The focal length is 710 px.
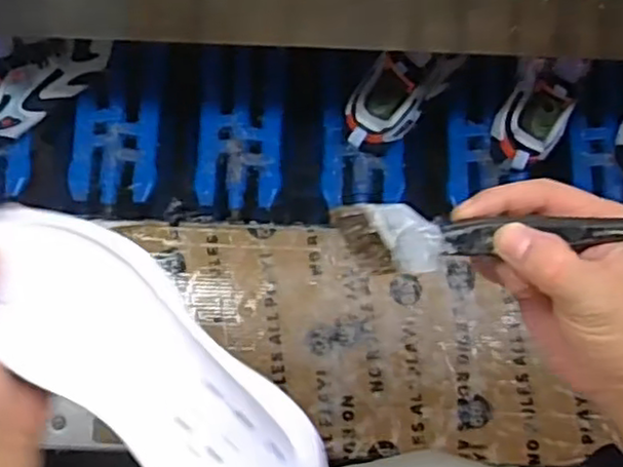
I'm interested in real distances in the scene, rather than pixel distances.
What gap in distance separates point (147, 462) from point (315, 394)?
1.207ft

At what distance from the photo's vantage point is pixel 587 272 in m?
0.341

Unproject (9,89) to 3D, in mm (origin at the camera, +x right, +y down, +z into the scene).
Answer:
(-310, -146, 730)

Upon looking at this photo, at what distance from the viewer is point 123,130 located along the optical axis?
0.798 meters

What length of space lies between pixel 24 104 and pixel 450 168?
0.470 metres

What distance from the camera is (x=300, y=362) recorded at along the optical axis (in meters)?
0.718

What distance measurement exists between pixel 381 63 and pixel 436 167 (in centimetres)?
14.8

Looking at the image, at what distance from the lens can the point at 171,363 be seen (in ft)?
1.238

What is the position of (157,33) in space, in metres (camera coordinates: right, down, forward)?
(-0.172, -0.221, 0.799)

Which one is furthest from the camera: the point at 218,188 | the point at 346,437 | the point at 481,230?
the point at 218,188

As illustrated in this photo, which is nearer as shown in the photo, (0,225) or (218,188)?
(0,225)

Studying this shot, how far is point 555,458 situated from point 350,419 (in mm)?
206

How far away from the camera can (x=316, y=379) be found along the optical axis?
2.347 feet

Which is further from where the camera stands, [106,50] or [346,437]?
[106,50]

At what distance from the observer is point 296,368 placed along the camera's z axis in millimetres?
717

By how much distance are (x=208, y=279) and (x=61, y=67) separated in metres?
0.284

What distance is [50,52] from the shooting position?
0.759 meters

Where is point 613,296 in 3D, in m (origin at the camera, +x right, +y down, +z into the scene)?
(0.142, 0.030, 0.340)

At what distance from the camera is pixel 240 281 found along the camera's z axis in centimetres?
73.0

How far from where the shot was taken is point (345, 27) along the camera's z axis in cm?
81.5

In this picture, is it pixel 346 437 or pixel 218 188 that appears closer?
pixel 346 437

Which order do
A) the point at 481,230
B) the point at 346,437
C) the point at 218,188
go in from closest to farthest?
1. the point at 481,230
2. the point at 346,437
3. the point at 218,188

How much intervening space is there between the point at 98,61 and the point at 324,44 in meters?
0.255
